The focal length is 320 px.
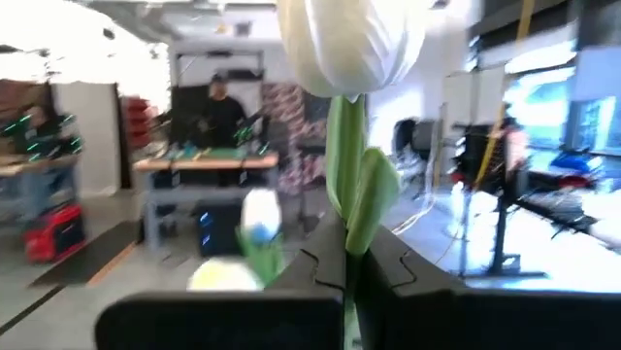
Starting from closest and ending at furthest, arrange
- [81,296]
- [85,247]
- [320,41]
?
[320,41] < [81,296] < [85,247]

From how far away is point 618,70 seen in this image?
2.216 meters

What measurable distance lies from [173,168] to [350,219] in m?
2.949

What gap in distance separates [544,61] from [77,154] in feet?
16.717

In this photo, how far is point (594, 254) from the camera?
2.533 meters

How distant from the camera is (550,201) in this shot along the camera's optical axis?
1.523m

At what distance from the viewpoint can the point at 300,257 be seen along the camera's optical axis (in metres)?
0.071

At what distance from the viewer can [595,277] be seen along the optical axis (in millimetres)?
2208

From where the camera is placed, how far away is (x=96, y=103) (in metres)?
4.271

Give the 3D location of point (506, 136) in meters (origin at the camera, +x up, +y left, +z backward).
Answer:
(0.197, -1.061, -1.665)

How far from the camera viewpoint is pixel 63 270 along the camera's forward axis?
8.284ft

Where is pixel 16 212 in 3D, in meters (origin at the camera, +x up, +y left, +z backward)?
(-0.340, 2.553, -2.718)

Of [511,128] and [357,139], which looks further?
[511,128]

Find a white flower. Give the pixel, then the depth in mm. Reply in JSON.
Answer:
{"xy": [346, 44], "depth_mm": 79}

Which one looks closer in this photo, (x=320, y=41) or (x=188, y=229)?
(x=320, y=41)

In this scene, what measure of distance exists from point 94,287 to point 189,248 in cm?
79.8

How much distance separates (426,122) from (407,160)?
22.47 inches

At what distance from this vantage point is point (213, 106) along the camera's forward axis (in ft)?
10.733
